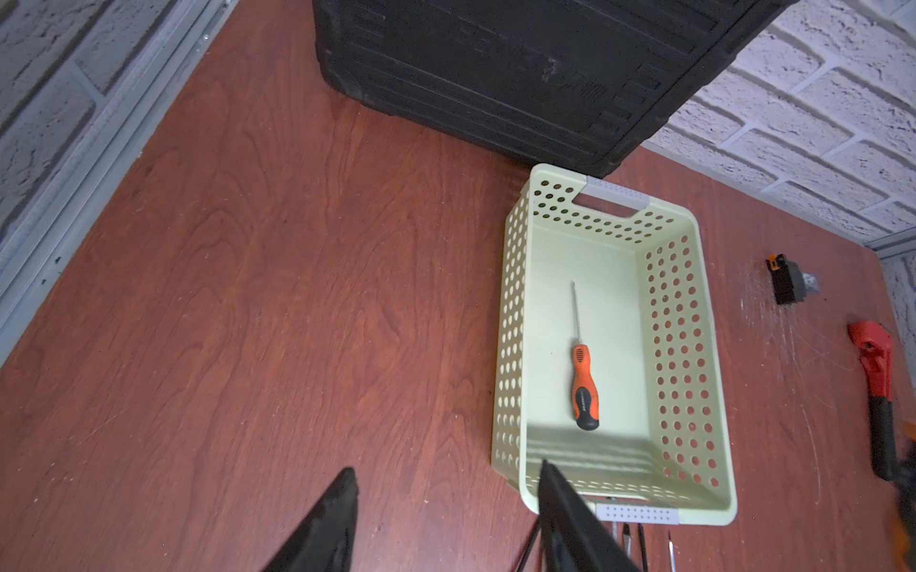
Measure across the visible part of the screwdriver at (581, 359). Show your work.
Actual size ≈ 15.3 cm
Opposite edges: (575, 285), (588, 430)
Size in pixels = √((588 - 575)² + (430 - 285)²) = 146 px
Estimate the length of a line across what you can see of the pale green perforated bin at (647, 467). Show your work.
Actual size ≈ 29.4 cm
Opposite edges: (611, 520), (631, 190)
Size in pixels = √((631 - 611)² + (520 - 190)²) = 331 px
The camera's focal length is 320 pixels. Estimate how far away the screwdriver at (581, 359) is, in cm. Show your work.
Distance from the camera = focal length · actual size / size in pixels = 320 · 15.3 / 146 = 33.5 cm
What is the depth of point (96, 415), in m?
0.25
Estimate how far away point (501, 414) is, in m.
0.30
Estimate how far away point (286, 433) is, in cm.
27.9
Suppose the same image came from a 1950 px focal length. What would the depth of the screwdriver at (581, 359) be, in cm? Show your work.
Distance from the camera = focal length · actual size / size in pixels = 1950 · 15.3 / 146 = 204.3 cm
